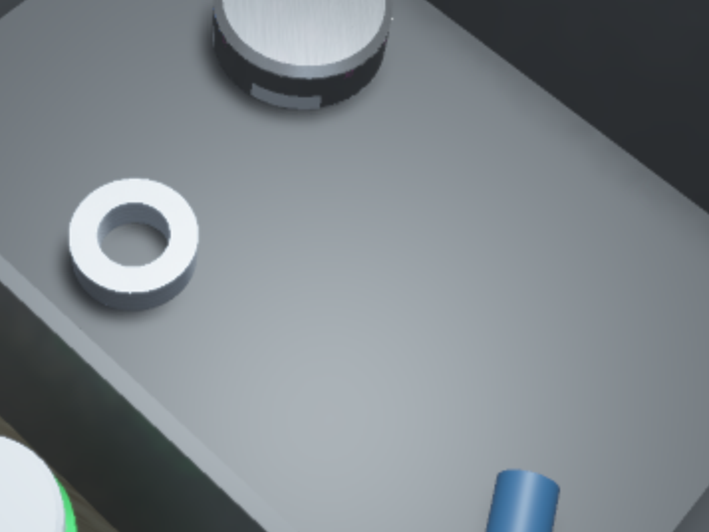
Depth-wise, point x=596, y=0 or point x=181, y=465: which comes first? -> point x=181, y=465
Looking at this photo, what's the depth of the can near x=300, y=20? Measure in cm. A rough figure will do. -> 64 centimeters
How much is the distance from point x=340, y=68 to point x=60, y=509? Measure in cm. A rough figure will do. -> 28 centimeters
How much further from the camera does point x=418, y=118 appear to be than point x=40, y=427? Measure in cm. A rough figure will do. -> 13 centimeters
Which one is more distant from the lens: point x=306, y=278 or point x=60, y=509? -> point x=306, y=278
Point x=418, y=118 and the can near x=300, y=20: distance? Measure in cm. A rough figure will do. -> 7 centimeters
